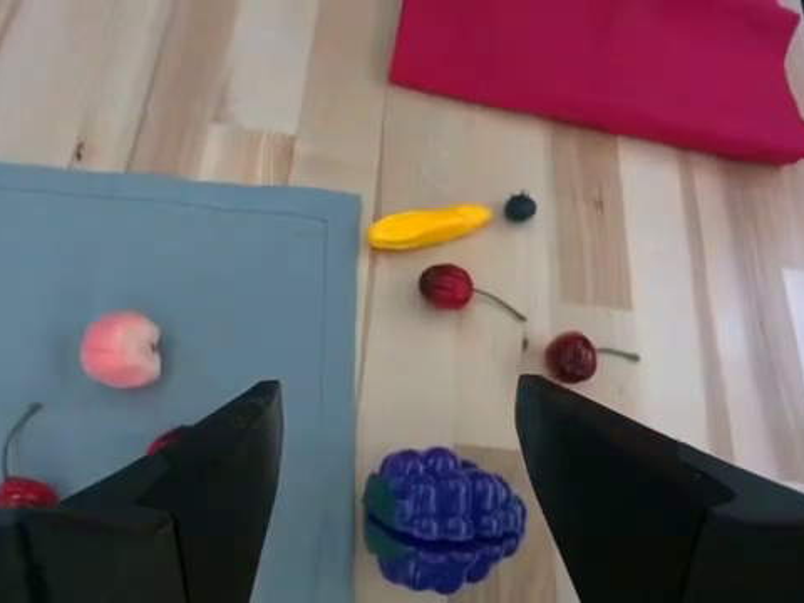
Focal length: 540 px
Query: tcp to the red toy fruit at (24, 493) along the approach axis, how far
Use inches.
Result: About 2.5 inches.
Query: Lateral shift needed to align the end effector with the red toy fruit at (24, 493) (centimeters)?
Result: Left: 12.8 centimeters.
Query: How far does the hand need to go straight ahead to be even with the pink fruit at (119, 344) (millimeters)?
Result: About 95 millimeters.
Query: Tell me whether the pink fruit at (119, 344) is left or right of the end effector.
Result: Left.
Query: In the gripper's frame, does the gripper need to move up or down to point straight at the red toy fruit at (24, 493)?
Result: Down.
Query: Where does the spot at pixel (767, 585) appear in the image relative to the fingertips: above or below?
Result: Below.
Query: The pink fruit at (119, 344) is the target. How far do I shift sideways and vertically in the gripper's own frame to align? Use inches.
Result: Left: 3.9 inches / down: 1.2 inches.
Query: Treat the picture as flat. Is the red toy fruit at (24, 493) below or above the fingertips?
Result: Below.
